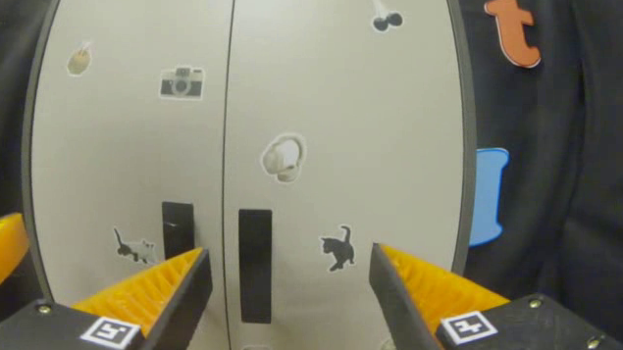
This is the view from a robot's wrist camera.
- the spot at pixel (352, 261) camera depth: 29.6 centimetres
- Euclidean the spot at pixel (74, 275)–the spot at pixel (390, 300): 35.9 centimetres
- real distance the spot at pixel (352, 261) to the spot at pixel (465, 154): 16.3 centimetres
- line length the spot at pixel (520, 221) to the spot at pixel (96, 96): 99.7 centimetres
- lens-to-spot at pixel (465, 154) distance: 29.3 centimetres
